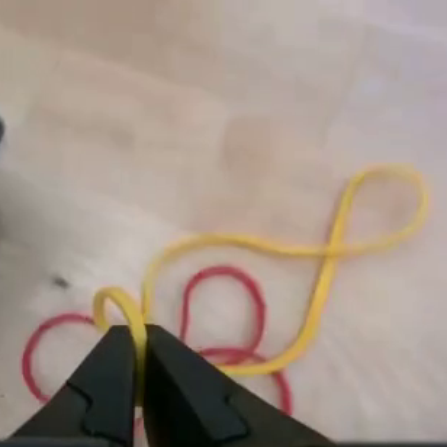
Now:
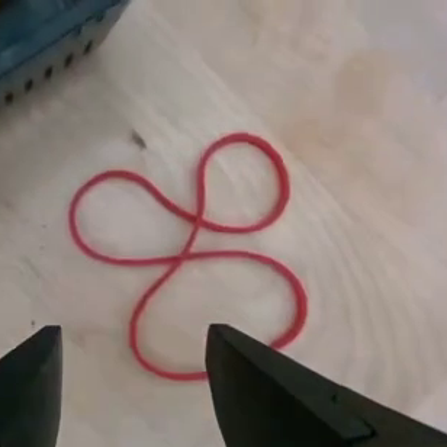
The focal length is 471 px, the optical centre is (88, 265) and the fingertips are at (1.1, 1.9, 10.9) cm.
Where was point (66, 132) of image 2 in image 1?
out of view
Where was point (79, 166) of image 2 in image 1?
[18, 326]
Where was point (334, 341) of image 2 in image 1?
[335, 405]
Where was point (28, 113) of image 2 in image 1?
out of view
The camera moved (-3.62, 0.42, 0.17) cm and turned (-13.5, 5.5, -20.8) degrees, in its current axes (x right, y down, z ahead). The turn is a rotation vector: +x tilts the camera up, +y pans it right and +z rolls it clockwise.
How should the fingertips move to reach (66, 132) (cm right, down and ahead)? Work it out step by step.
In image 1: out of view, so can't triangulate
Estimated depth ~ 15.8 cm
Right of the camera = (x - centre x) * depth / focal length = (66 - 88) * 15.8 / 471 = -0.7 cm
Down from the camera = (y - centre y) * depth / focal length = (132 - 265) * 15.8 / 471 = -4.5 cm
Offset = (right, down, depth) - fingertips = (-0.7, -4.5, 15.8) - (1.1, 1.9, 10.9) = (-1.8, -6.4, 4.9) cm
Between the fingers? no
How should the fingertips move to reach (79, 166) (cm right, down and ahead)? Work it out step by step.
In image 1: (18, 326)
Lens distortion: small
Corrected for the turn = (18, 326) rotated by (13.5, -5.5, 20.8) degrees = (-26, 179)
Shift in x = -26 - 79 = -105 px
Pixels from centre = -26 - 88 = -114 px
Depth = (focal length * move right - pixels from centre * move ahead) / shift = (471 * (-3.62) - (-114) * 0.17) / (-105) = (-1705.02 - (-19.38)) / (-105) = -1685.64 / (-105) = 16.1 cm
Right of the camera = (x - centre x) * depth / focal length = (79 - 88) * 16.1 / 471 = -0.3 cm
Down from the camera = (y - centre y) * depth / focal length = (166 - 265) * 16.1 / 471 = -3.4 cm
Offset = (right, down, depth) - fingertips = (-0.3, -3.4, 16.1) - (1.1, 1.9, 10.9) = (-1.4, -5.3, 5.2) cm
Between the fingers? no
